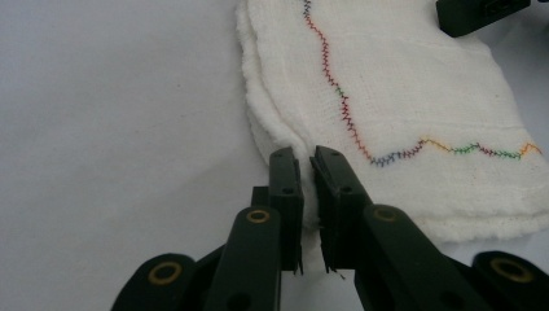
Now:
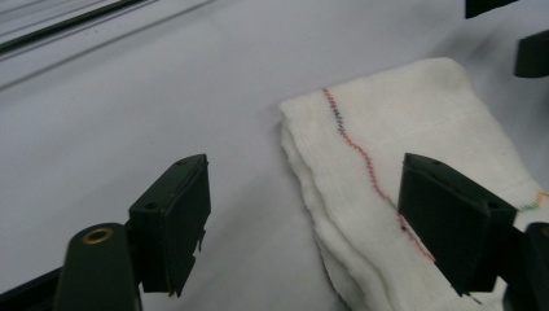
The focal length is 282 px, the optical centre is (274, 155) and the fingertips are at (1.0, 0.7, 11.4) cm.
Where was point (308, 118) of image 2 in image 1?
out of view
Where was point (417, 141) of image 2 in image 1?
[391, 47]
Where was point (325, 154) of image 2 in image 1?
[278, 26]
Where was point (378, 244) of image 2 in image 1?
[310, 123]
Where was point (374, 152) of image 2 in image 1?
[335, 40]
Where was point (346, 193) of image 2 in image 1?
[289, 67]
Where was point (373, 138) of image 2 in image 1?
[339, 27]
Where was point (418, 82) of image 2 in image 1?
out of view
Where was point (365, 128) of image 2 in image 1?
[334, 18]
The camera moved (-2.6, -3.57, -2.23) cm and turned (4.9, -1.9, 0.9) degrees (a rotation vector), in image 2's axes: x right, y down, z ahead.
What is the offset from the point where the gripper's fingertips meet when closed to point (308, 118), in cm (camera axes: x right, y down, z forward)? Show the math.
In image 1: out of view, so can't triangulate
Depth by eye ~ 16.0 cm
Right of the camera = (x - centre x) * depth / focal length = (308 - 274) * 16.0 / 282 = 1.9 cm
Down from the camera = (y - centre y) * depth / focal length = (118 - 155) * 16.0 / 282 = -2.1 cm
From the fingertips = (right, down, depth) - fingertips = (1.9, -2.1, 16.0) - (1.0, 0.7, 11.4) = (0.9, -2.8, 4.6) cm
Between the fingers? no
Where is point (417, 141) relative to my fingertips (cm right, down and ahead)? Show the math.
In image 1: (391, 47)
Lens distortion: small
Without the rotation = (391, 47) rotated by (-4.9, 1.9, -0.9) degrees = (397, 71)
Parallax in y = 71 - 141 = -70 px
Pixels from centre = 71 - 155 = -84 px
Depth = (focal length * move down - pixels from centre * move ahead) / parallax = (282 * (-3.57) - (-84) * (-2.23)) / (-70) = (-1006.74 - 187.32) / (-70) = -1194.06 / (-70) = 17.1 cm
Right of the camera = (x - centre x) * depth / focal length = (417 - 274) * 17.1 / 282 = 8.7 cm
Down from the camera = (y - centre y) * depth / focal length = (141 - 155) * 17.1 / 282 = -0.8 cm
From the fingertips = (right, down, depth) - fingertips = (8.7, -0.8, 17.1) - (1.0, 0.7, 11.4) = (7.7, -1.5, 5.7) cm
Between the fingers? no
